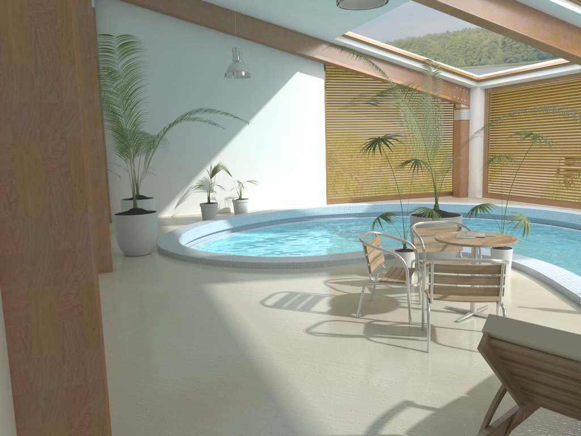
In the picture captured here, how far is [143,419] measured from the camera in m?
2.98

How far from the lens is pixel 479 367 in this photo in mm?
3535

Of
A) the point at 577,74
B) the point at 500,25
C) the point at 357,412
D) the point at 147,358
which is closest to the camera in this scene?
the point at 357,412

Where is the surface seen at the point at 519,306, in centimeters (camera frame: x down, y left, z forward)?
(85, -219, 480)

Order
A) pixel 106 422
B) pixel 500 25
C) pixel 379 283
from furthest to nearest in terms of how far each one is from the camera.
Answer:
pixel 500 25, pixel 379 283, pixel 106 422

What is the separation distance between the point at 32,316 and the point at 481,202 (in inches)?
502

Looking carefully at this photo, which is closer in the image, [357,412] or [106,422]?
[106,422]

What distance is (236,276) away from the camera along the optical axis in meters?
6.26

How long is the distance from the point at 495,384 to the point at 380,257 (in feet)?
6.06

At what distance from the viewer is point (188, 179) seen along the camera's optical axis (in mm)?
12087

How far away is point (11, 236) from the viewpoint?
1700 millimetres

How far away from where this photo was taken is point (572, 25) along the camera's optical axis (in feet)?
28.6

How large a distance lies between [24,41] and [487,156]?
549 inches

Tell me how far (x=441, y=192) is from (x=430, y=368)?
1227cm

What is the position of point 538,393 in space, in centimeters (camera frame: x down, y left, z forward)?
(78, -110, 223)

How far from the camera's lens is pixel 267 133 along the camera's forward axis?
12.6 meters

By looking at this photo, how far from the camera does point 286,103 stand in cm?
1268

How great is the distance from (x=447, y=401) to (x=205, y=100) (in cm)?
1018

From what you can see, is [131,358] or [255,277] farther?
[255,277]

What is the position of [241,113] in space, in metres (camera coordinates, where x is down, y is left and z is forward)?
(-2.56, 1.20, 12.32)

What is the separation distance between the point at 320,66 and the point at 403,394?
10.9 meters

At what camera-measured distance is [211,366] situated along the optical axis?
145 inches
